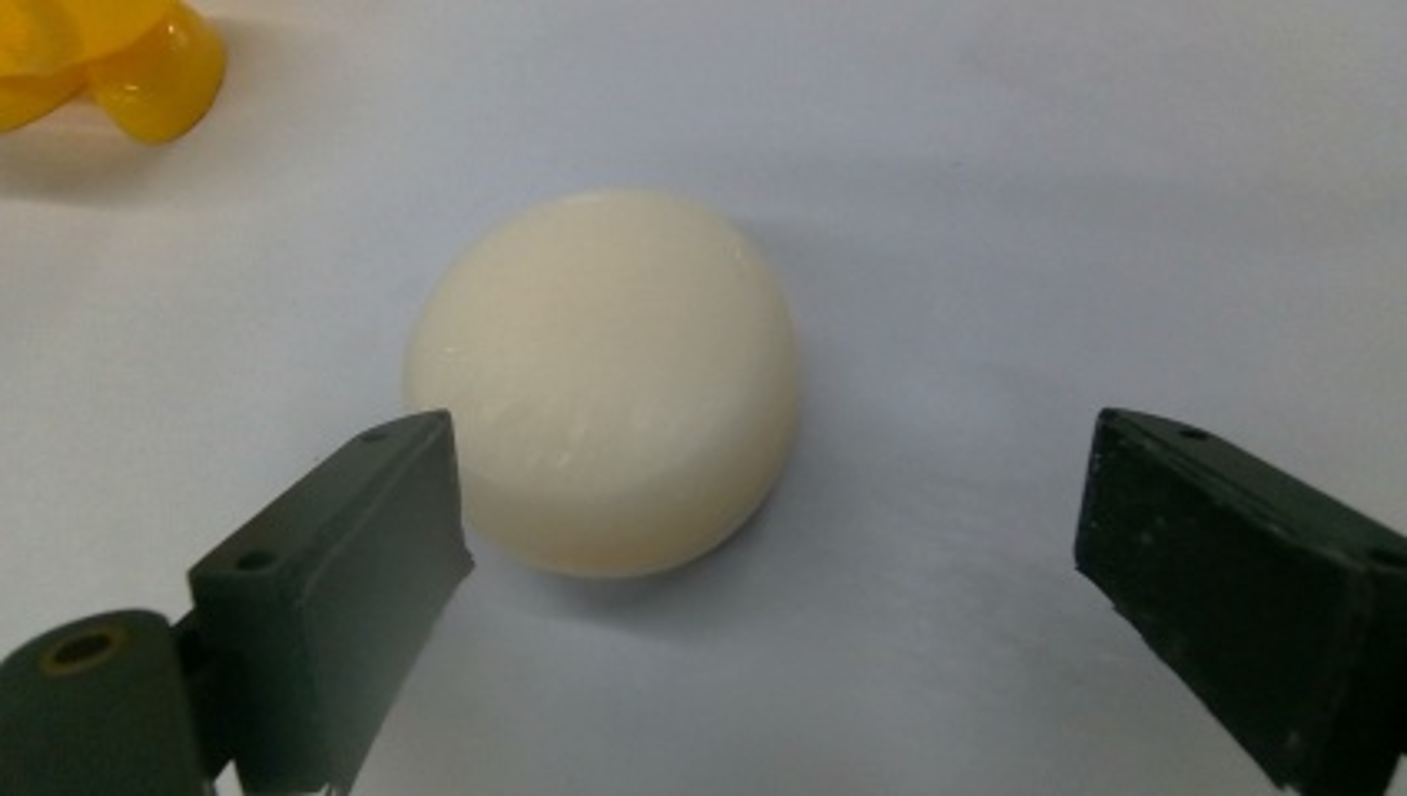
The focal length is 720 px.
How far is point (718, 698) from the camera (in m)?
0.122
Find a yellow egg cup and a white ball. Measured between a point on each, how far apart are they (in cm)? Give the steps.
Yellow egg cup: pixel (134, 51), depth ≈ 19.5 cm
White ball: pixel (602, 353), depth ≈ 11.4 cm
Gap across the image ≈ 16.5 cm
Depth gap = 19.5 - 11.4 = 8.1 cm
Distance = √(gap across the image² + depth gap²) = √(16.5² + 8.1²) = 18.4 cm
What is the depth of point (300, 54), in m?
0.217
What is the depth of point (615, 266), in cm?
12.0
